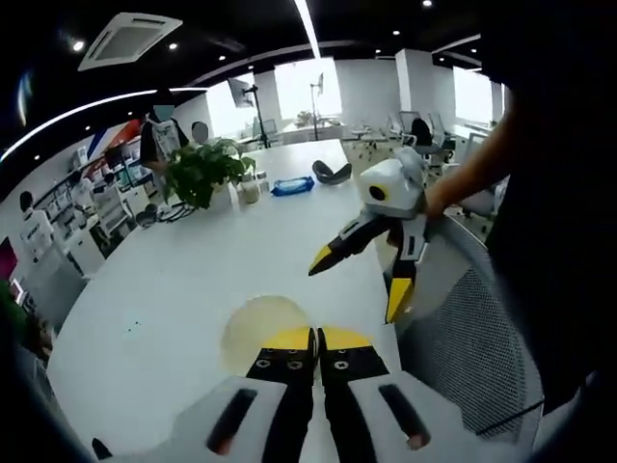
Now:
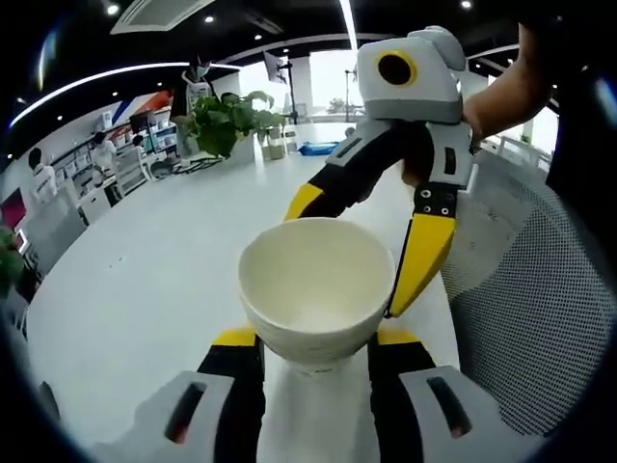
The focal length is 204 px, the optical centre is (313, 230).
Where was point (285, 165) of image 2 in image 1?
[261, 208]
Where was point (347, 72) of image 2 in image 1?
[312, 86]
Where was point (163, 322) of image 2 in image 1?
[195, 375]
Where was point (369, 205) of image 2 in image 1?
hidden
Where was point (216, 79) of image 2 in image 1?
[184, 102]
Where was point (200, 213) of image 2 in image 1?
[195, 274]
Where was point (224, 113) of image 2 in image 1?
[198, 168]
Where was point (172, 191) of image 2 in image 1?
[160, 241]
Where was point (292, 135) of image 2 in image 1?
[264, 176]
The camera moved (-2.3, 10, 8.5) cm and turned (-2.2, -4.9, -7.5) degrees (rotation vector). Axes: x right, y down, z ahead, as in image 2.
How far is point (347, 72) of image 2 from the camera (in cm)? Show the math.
In image 1: (312, 86)
Lens distortion: too large to triangulate
Depth ≈ 228.8 cm
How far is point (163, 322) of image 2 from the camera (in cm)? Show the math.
In image 1: (195, 375)
Lens distortion: too large to triangulate
Depth ≈ 19.2 cm
